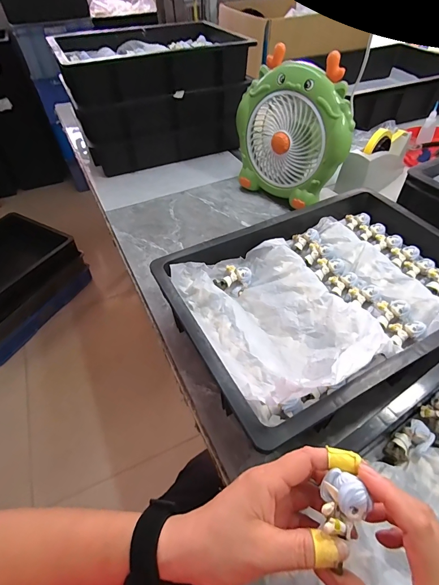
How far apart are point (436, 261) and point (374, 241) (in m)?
0.101

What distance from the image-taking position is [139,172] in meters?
0.839

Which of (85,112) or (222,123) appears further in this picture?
(222,123)

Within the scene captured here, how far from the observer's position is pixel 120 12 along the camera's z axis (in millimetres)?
1781

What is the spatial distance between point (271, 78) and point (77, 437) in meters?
1.493

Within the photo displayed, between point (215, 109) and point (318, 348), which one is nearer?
point (318, 348)

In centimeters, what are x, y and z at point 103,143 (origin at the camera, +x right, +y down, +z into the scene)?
(-27.5, -35.4, 76.1)

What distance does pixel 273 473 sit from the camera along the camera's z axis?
228 millimetres

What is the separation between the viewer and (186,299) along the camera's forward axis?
47.3 centimetres

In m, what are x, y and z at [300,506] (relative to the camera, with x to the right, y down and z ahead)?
(0.064, 0.168, 0.251)

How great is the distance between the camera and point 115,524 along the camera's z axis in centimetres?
24.6

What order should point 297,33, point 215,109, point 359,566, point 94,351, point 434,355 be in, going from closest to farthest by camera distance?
point 359,566 < point 434,355 < point 215,109 < point 297,33 < point 94,351

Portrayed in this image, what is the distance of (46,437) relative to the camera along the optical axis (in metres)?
1.398

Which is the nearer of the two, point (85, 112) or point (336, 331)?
point (336, 331)

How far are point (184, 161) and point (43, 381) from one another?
48.62 inches

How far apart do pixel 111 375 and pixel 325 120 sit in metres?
1.369

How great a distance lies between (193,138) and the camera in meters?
0.827

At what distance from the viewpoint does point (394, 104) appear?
2.990 ft

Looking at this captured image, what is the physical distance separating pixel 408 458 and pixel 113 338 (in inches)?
56.68

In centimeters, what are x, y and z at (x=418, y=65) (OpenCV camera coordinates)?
(74.3, -84.4, 119.3)

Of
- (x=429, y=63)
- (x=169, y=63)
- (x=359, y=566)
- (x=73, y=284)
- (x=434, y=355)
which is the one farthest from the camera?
(x=73, y=284)

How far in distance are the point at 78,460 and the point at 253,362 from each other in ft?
4.261

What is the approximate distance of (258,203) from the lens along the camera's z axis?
0.731 m
